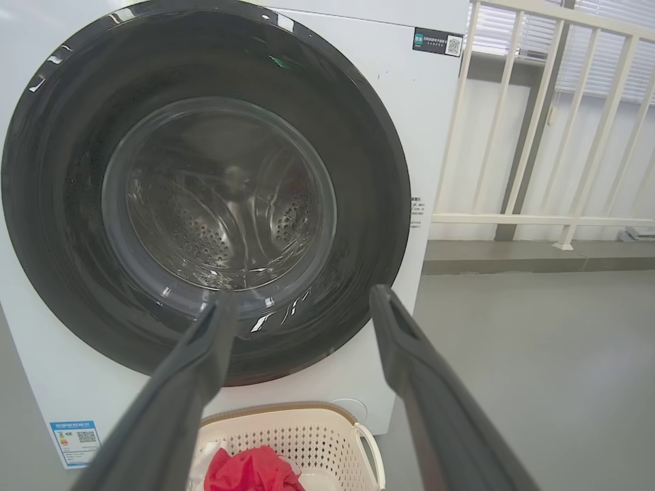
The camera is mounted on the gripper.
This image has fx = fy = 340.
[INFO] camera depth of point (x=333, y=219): 0.438 m
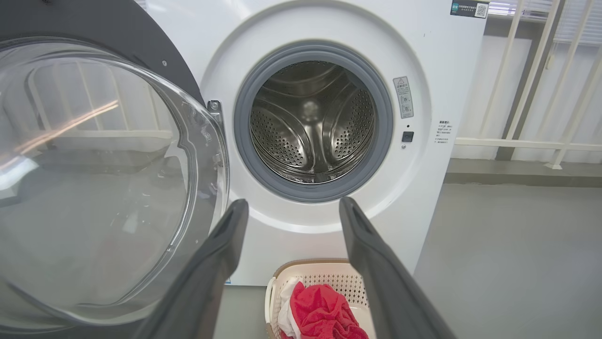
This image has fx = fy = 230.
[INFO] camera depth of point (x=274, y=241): 0.551 m
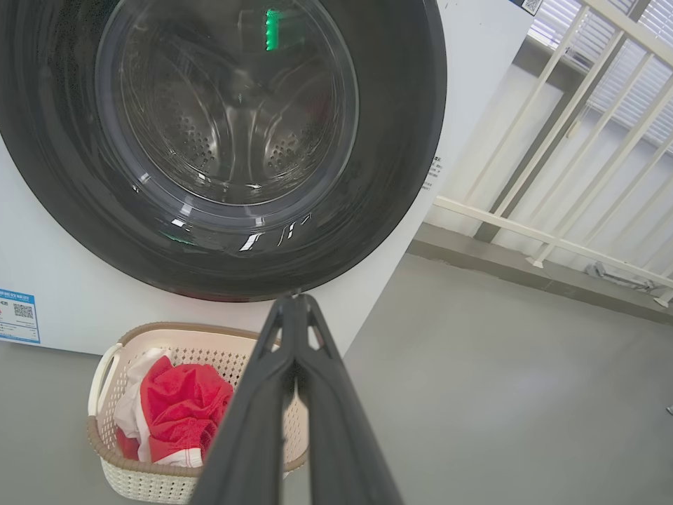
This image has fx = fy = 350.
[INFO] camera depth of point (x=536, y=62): 1.268 m
